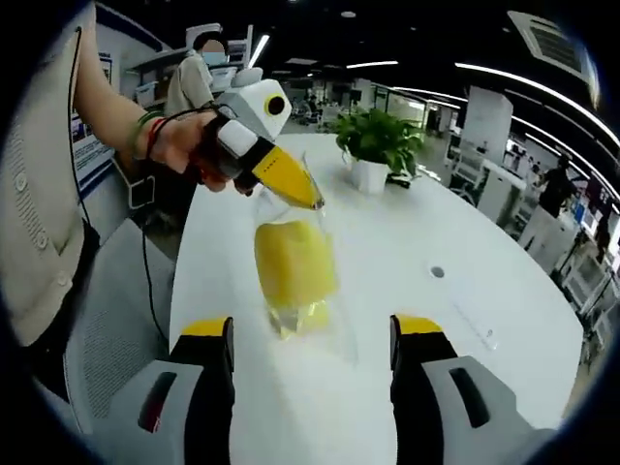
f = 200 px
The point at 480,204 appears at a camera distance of 86.6 in.
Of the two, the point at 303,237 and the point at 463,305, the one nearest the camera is the point at 303,237.
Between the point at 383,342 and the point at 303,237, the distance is 10.8 in.
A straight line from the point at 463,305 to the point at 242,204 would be 27.3 in long.
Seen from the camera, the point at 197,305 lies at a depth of 13.1 in.
